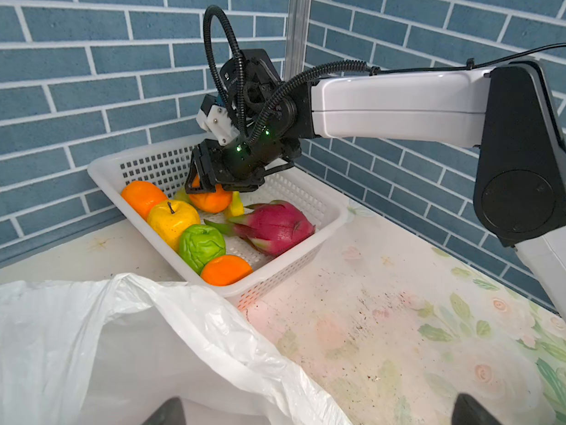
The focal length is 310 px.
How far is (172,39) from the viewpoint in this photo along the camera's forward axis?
21.77 inches

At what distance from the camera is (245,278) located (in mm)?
360

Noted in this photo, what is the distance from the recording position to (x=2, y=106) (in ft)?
1.447

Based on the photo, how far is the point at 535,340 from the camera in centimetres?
44.5

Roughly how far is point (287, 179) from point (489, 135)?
38.9 centimetres

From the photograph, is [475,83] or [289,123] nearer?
[475,83]

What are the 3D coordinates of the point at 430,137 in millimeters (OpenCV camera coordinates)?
(123, -57, 246)

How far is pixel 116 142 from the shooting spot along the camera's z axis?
558 mm

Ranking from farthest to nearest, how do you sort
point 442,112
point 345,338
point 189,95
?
point 189,95 > point 345,338 > point 442,112

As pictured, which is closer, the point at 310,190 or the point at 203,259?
the point at 203,259

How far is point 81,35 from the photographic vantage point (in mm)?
466

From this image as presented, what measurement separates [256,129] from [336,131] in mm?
99

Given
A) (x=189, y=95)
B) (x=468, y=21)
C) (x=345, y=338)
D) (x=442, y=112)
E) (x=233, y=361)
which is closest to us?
(x=233, y=361)

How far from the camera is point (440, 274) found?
1.780 feet

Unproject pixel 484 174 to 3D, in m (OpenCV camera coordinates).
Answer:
(0.142, -0.025, 0.204)

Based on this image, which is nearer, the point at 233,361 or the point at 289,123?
the point at 233,361

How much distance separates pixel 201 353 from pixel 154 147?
0.466m

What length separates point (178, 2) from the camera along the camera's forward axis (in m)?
0.536

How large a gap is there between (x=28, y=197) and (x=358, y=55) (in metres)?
0.627

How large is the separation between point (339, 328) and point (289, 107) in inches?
11.61

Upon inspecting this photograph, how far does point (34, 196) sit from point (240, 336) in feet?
1.523

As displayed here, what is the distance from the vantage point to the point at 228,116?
40.9 centimetres

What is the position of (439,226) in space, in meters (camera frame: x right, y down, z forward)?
(0.352, 0.031, 0.652)
